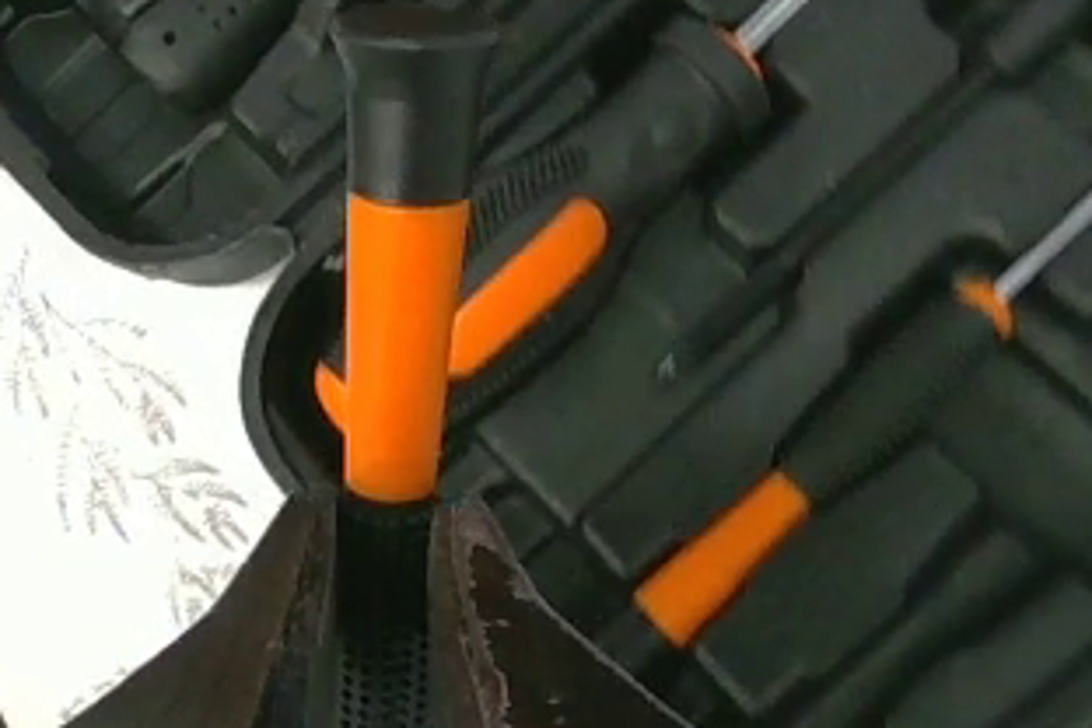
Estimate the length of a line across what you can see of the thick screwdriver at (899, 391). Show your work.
True size ≈ 1.4 cm
Edge pixels: (864, 357), (926, 418)
Size in the image = √((926 - 864)² + (418 - 357)²) = 87 px
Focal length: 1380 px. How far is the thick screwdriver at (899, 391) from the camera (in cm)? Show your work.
Depth = focal length · true size / size in the image = 1380 · 1.4 / 87 = 22.2 cm
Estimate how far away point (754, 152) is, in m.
0.248
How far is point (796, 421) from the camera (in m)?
0.229
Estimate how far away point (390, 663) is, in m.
0.147
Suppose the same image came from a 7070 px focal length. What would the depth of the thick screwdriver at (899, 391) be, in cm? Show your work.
Depth = focal length · true size / size in the image = 7070 · 1.4 / 87 = 113.8 cm
